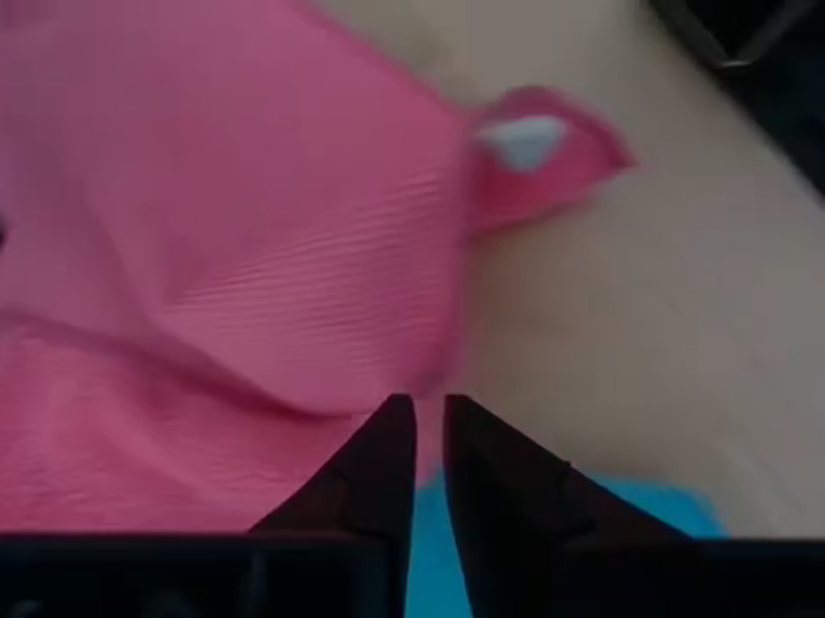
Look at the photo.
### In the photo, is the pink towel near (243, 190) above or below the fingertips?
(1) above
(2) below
1

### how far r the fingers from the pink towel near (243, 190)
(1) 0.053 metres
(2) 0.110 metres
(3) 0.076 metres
2

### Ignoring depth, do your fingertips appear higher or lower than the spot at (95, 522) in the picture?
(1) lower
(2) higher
2

